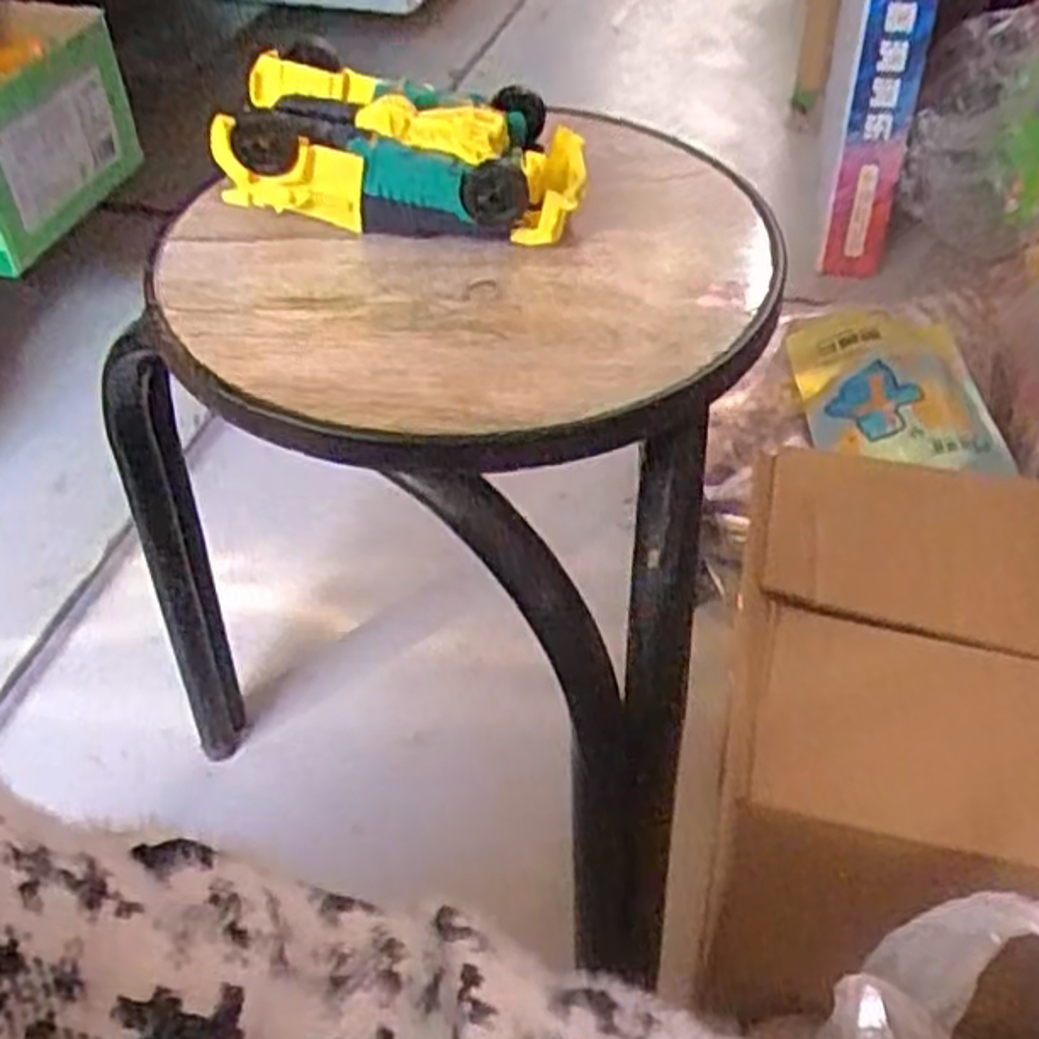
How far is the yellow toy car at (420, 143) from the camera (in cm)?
49.2
